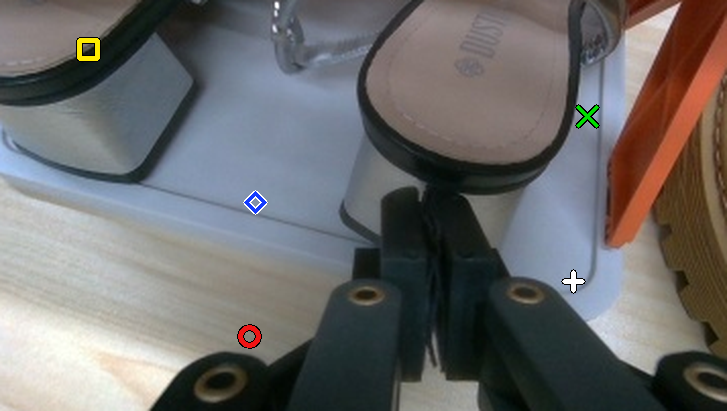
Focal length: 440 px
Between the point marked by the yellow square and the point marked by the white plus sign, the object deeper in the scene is the point marked by the white plus sign.
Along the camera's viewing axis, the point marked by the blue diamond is 154 millimeters out.
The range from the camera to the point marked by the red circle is 147 millimeters.
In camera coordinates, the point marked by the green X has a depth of 173 millimeters.
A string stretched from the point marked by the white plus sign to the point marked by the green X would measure 71 millimeters.
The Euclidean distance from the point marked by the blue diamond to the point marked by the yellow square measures 65 millimeters.
